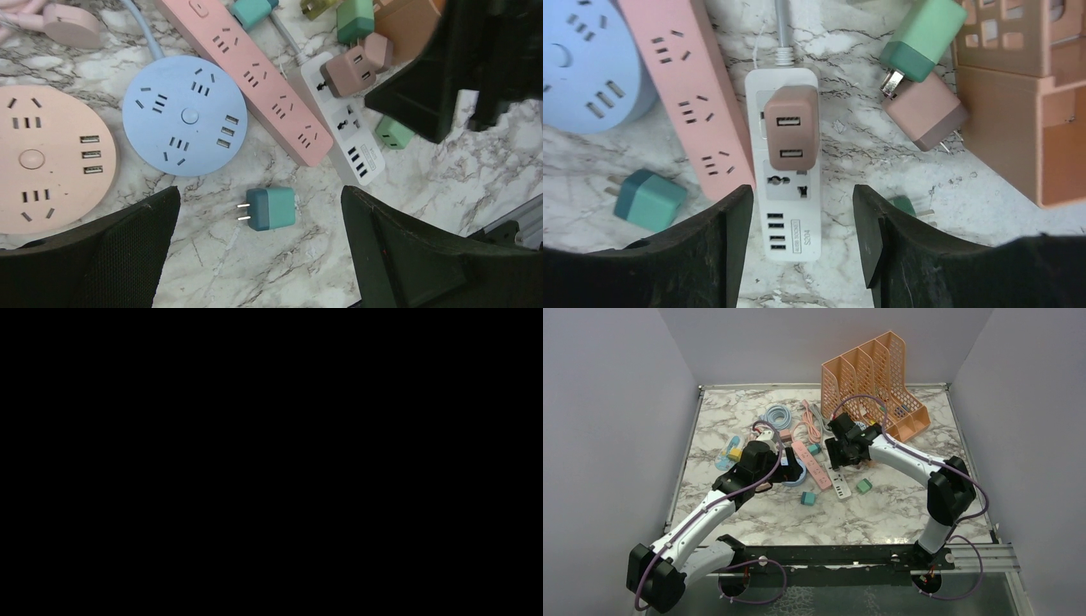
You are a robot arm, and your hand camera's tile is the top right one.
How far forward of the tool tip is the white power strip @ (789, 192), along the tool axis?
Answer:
0.033 m
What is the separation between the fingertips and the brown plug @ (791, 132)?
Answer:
0.032 m
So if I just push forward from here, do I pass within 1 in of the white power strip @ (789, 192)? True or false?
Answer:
false
